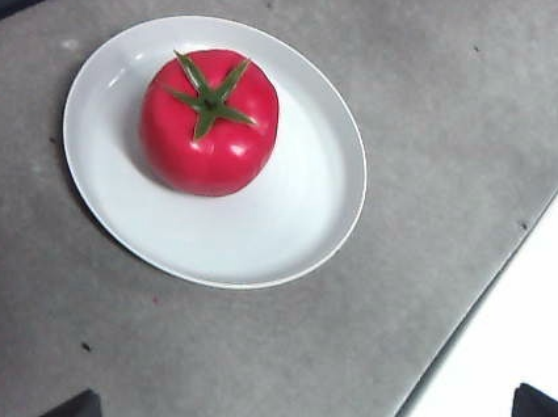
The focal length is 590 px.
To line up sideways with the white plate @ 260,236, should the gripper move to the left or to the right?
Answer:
Left
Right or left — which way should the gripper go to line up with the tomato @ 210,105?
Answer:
Left
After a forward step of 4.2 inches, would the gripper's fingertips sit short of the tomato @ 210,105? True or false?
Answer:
True
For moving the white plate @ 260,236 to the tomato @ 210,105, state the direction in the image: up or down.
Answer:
Up
